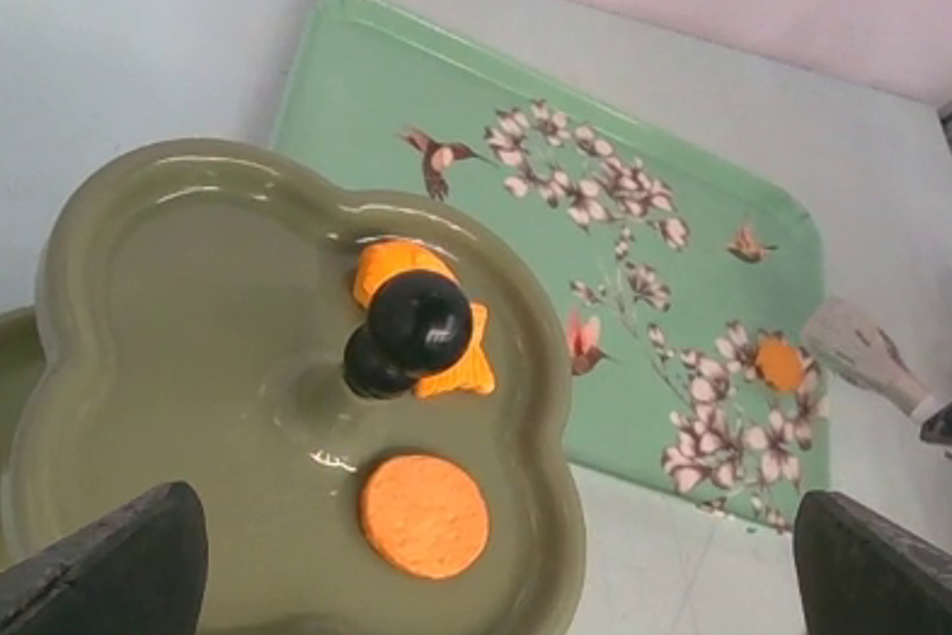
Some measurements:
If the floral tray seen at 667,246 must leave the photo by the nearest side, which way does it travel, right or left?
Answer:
right
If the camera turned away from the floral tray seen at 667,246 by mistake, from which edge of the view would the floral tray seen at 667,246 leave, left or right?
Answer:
right
